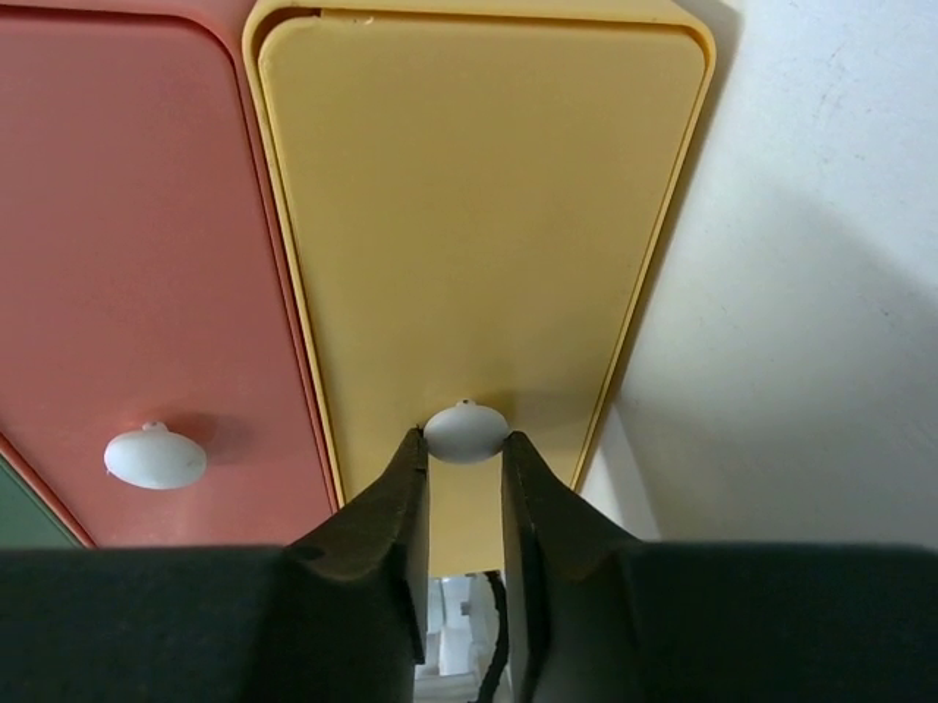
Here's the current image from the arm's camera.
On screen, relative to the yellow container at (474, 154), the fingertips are lower.
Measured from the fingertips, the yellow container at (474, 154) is 7.8 cm away.
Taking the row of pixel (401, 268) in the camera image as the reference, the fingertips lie below it.
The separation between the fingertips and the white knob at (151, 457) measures 7.4 cm.
